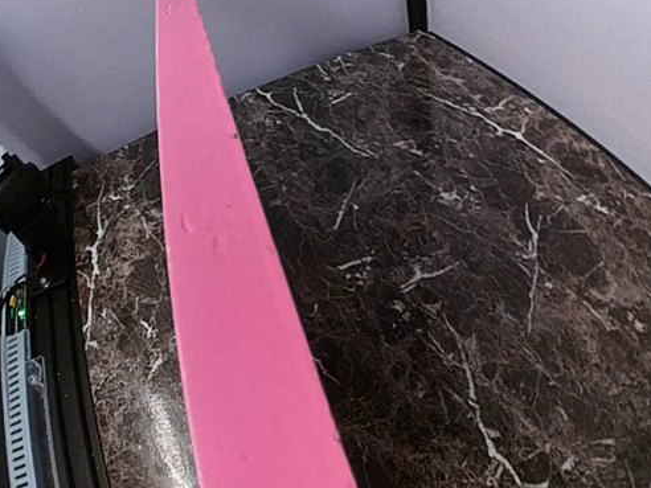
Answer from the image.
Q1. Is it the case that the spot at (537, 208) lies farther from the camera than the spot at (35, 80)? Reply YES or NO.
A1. NO.

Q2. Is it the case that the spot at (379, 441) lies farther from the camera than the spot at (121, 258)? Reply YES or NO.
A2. NO.

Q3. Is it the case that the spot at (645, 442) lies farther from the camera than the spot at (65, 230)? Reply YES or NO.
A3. NO.

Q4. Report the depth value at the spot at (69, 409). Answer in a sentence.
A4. The spot at (69, 409) appears at a camera distance of 406 mm.

